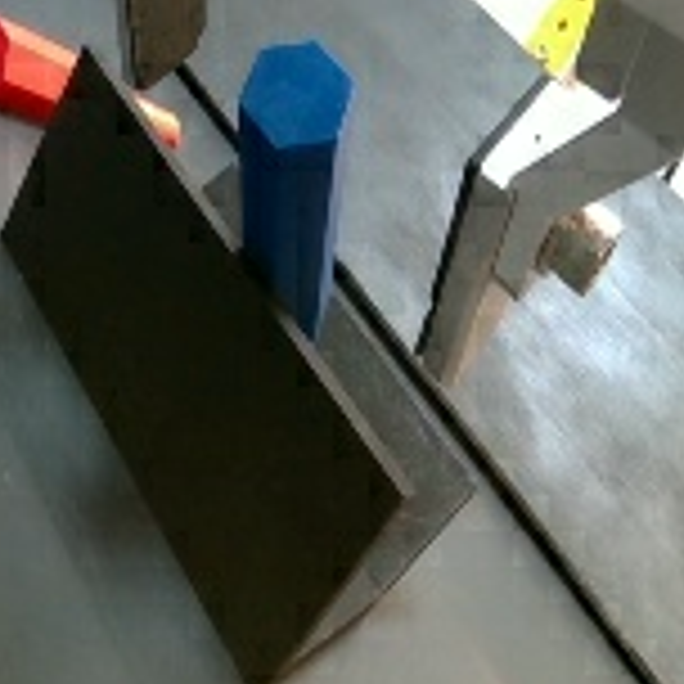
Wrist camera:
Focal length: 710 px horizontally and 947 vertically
Now find how far the surface at (551, 195) is from the surface at (326, 533). No need to be exact.
70 mm
What's the camera depth reading for the surface at (87, 483)? No need to be exact.
155 mm
How far do you reckon the surface at (339, 146) is from the surface at (479, 110)? No need to be exact.
346 mm
